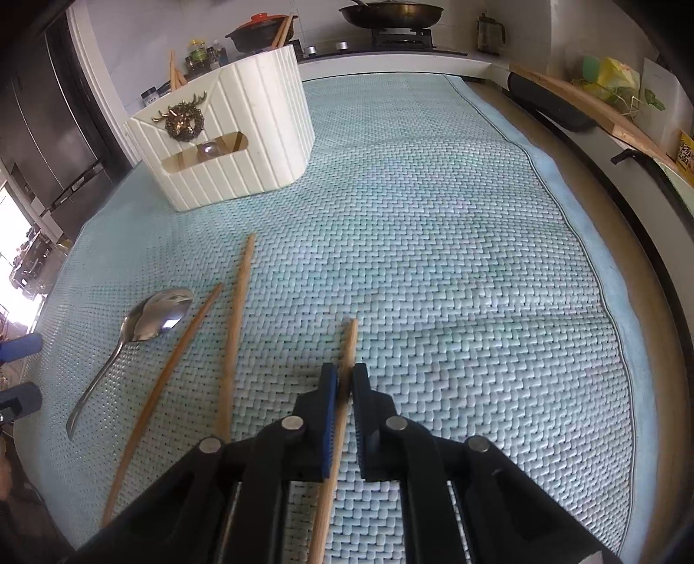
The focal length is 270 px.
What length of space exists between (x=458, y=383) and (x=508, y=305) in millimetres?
58

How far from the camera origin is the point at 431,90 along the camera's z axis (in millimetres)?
361

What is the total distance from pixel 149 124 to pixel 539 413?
0.344 meters

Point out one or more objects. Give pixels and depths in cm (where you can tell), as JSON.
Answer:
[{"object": "teal woven mat", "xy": [433, 216], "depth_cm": 18.1}, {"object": "cream ribbed utensil holder", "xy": [229, 134], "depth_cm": 17.1}, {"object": "metal spoon", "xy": [153, 316], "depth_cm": 16.5}, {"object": "wok", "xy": [390, 17]}, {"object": "wooden board", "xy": [577, 100]}, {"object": "fridge", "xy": [39, 129]}]

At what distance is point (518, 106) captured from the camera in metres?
0.320

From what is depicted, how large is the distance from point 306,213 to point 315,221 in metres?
0.014

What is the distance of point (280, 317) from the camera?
155 mm

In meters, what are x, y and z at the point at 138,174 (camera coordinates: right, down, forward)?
(-0.431, -0.266, 0.390)

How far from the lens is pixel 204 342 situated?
0.152 metres

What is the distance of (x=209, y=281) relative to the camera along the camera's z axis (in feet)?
0.588

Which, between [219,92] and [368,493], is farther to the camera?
[219,92]

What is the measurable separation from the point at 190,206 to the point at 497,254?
0.284 metres

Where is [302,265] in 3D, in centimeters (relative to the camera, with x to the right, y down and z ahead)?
(-2.6, -2.3, 17.2)

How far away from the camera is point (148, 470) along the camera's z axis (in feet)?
0.352

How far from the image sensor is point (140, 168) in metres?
0.413

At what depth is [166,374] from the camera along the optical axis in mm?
141

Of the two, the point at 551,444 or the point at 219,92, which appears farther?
the point at 219,92

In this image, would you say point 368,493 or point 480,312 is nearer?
point 368,493
